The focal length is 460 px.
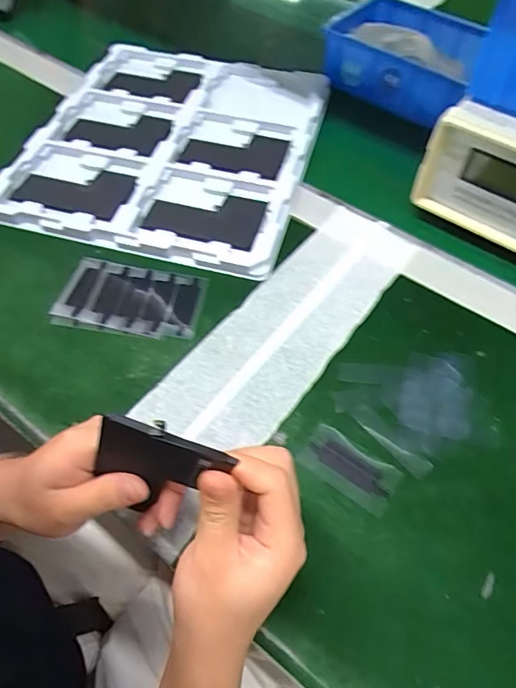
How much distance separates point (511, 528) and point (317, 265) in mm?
252

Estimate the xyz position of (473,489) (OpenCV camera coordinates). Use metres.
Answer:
(0.144, 0.097, 0.310)

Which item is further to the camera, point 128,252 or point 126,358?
point 128,252

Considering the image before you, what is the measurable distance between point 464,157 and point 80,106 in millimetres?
408

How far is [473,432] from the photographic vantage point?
335 millimetres

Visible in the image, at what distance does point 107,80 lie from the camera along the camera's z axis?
0.55 meters

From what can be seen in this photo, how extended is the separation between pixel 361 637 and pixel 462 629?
0.196ft

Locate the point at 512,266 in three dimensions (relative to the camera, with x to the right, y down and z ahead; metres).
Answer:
(0.232, -0.070, 0.423)

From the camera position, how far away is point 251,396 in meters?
0.35

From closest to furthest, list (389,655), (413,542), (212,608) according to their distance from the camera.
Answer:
(212,608), (389,655), (413,542)

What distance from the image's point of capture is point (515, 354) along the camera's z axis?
0.37 m

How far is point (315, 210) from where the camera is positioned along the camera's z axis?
0.46 meters

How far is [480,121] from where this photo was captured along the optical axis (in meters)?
0.38

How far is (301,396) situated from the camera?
0.35m

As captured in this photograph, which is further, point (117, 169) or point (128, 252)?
point (117, 169)

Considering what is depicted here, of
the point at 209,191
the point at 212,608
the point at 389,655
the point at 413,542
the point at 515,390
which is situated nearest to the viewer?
the point at 212,608

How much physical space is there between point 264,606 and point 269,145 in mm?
452

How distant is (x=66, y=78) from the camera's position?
0.55 meters

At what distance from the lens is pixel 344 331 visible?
1.250 feet

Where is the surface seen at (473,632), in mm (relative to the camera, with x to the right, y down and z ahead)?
(125, 167, 269)

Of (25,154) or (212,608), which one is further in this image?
(25,154)

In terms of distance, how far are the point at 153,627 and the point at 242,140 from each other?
48.5 centimetres

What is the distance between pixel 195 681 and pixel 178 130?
1.570ft
